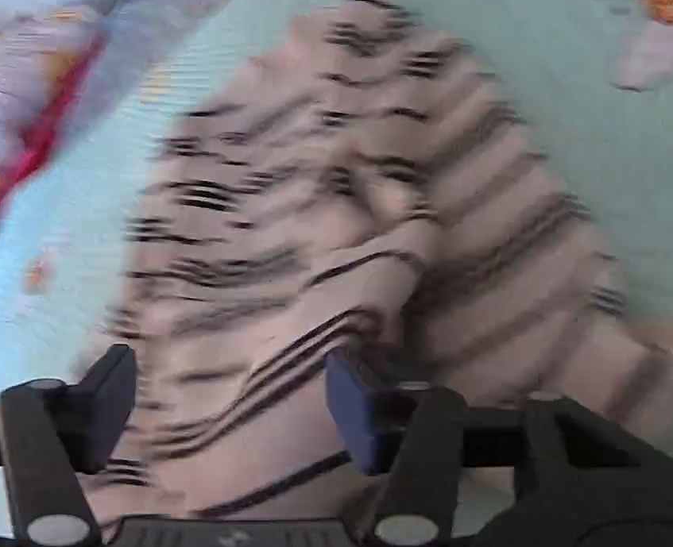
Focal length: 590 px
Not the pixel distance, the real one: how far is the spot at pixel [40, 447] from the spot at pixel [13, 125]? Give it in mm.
1439 millimeters

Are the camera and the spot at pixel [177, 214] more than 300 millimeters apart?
yes

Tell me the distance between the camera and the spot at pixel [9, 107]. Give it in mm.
1247 millimeters

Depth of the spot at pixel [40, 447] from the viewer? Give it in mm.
74 millimeters

